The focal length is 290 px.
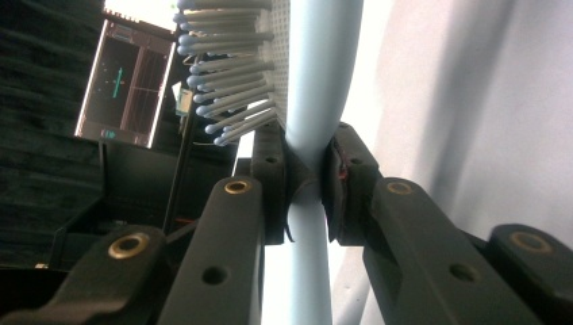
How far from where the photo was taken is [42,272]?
105.5 cm

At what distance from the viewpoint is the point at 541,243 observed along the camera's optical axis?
60 millimetres

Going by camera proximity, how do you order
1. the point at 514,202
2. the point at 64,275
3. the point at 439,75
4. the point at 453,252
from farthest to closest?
the point at 64,275
the point at 439,75
the point at 514,202
the point at 453,252

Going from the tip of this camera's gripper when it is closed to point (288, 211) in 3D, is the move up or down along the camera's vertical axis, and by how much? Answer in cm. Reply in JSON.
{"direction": "down", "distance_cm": 2.1}

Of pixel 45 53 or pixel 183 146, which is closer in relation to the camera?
pixel 183 146

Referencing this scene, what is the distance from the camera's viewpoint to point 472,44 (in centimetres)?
10.3

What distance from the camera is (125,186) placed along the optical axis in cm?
176.1

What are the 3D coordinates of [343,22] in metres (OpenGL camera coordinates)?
(0.014, 0.033, -0.070)

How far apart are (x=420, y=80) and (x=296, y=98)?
0.224 ft

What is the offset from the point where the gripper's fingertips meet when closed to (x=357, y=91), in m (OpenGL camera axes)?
(0.036, 0.036, -0.060)

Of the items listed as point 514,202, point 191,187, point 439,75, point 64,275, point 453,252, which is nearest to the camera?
point 453,252

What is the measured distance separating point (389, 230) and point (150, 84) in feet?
5.55

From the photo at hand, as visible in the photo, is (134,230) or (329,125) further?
(329,125)

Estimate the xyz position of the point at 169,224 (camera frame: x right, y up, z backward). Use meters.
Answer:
(-0.453, -0.234, -1.127)

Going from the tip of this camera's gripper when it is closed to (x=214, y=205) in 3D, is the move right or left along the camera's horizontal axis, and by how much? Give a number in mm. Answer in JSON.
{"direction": "left", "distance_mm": 23}

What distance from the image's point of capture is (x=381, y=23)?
0.16m

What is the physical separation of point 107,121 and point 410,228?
66.40 inches

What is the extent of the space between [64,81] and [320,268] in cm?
226.2

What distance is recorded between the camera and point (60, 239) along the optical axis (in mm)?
1253

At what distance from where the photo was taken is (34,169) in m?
1.78

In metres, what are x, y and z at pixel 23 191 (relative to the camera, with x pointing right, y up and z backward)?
(-1.603, -0.173, -1.770)

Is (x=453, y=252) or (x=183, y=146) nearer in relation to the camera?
(x=453, y=252)

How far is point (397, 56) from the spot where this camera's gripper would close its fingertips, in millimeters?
75

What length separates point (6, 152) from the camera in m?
1.73

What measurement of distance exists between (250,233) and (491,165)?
0.08m

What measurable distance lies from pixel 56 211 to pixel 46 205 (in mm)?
66

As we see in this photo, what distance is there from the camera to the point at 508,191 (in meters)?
0.08
